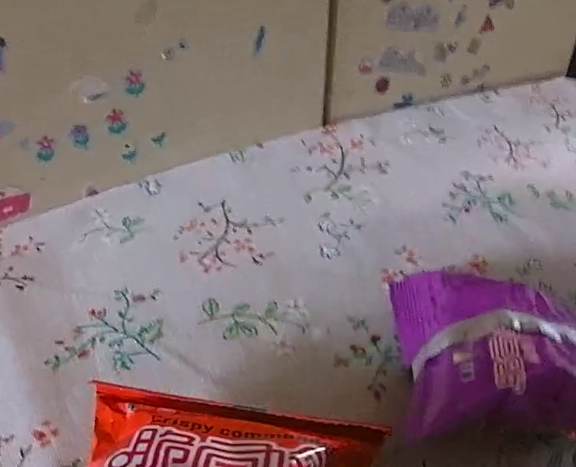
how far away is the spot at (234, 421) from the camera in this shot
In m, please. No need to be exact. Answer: The camera is 0.15 metres from the spot at (234, 421).
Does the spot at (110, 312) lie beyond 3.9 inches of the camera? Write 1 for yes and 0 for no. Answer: 1
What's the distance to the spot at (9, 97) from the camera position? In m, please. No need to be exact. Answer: Its depth is about 0.24 metres.
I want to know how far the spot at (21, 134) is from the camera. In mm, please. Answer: Estimated at 250 millimetres.
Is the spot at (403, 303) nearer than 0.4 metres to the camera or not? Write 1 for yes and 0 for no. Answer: 1
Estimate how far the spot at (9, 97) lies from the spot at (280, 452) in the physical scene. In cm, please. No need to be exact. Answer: Best guess: 20 centimetres.
